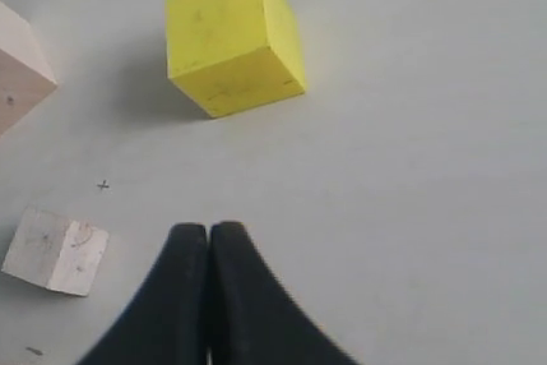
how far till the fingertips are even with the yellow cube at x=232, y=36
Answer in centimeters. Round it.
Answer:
23 cm.
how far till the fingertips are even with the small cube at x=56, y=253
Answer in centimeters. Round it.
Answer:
20 cm.
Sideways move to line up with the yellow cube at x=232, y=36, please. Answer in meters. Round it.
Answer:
Right: 0.02 m.
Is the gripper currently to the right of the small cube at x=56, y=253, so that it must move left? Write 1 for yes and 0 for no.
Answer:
1
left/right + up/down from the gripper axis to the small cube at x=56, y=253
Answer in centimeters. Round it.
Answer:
Left: 8 cm / down: 13 cm.
